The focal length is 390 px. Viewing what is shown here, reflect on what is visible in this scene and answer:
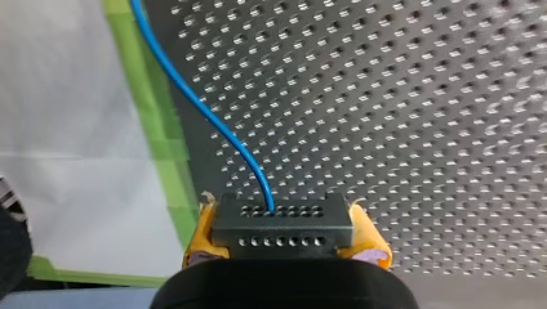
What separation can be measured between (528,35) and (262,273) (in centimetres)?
30.1

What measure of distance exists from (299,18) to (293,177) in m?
0.156

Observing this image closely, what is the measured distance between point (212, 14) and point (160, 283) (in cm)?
39.7

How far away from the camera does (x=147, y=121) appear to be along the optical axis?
1.314 feet

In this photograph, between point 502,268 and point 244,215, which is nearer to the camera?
point 244,215

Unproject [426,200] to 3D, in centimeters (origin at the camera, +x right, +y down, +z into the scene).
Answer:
(14.7, 3.4, 37.9)

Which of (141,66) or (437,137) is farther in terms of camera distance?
(141,66)

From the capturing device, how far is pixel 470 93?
1.034 feet

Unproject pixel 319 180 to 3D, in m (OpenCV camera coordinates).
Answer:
(0.045, 0.016, 0.394)

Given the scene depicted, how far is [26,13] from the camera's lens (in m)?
0.369

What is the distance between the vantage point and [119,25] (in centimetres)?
34.9

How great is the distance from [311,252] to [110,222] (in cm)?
45.8

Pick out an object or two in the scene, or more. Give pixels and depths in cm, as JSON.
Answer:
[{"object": "green tape", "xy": [164, 148], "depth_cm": 41.4}, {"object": "connector", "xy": [284, 223], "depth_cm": 11.3}]

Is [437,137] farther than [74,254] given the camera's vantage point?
No

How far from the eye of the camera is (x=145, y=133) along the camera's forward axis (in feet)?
1.344

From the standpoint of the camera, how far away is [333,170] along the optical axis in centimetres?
38.4

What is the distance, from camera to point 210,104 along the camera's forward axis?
1.224 feet

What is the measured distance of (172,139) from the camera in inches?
15.97
